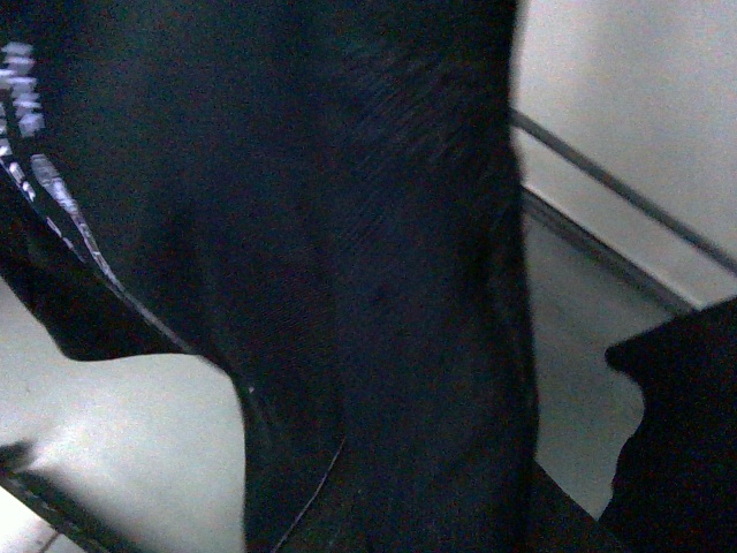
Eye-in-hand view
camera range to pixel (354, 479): 6.4 centimeters
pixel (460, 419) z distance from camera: 6.4 centimeters
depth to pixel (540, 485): 6.3 centimeters
